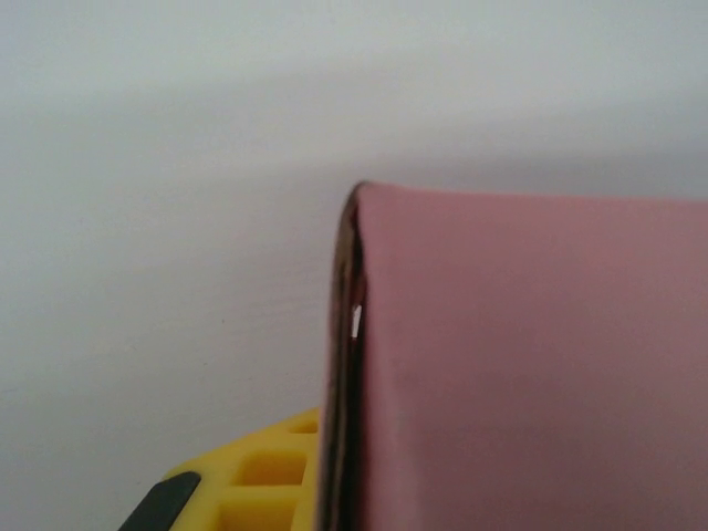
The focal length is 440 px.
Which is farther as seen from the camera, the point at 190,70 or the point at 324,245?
the point at 190,70

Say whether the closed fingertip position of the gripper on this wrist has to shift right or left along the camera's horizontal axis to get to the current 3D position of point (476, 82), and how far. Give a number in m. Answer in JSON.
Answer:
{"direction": "right", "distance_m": 0.058}

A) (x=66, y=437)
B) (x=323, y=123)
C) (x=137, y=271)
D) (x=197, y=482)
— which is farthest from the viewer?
(x=323, y=123)

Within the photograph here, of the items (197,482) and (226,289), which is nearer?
(197,482)

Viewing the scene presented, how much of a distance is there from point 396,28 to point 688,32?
15.3cm

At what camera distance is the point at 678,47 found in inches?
8.67

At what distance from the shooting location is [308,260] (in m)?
0.169

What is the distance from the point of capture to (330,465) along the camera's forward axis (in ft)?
0.218

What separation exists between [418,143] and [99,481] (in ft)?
0.573

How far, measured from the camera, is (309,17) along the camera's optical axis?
0.706ft

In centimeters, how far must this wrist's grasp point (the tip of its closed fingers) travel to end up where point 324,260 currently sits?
8.5

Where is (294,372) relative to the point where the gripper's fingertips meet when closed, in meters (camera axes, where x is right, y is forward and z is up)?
(-0.022, 0.061, -0.003)

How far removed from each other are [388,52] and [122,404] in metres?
0.190

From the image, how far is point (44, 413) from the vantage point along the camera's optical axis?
0.145m

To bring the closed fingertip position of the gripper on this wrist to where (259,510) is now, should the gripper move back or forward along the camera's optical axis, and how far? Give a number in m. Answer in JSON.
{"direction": "back", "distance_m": 0.034}

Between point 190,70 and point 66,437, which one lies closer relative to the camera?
point 66,437

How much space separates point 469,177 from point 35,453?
0.620 ft

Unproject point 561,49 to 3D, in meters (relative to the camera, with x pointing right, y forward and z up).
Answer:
(0.106, 0.216, 0.109)

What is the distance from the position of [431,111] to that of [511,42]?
6.3 cm

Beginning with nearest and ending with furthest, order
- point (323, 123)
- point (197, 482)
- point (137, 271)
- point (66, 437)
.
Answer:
point (197, 482)
point (66, 437)
point (137, 271)
point (323, 123)

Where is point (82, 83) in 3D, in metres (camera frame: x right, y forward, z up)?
(-0.121, 0.195, 0.082)

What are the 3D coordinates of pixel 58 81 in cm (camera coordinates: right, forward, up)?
(-13.2, 19.4, 8.3)

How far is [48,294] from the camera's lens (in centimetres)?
16.0

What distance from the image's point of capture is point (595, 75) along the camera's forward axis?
211 millimetres

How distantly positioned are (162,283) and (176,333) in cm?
2.0

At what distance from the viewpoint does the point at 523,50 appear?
21.4 centimetres

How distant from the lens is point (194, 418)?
0.147 meters
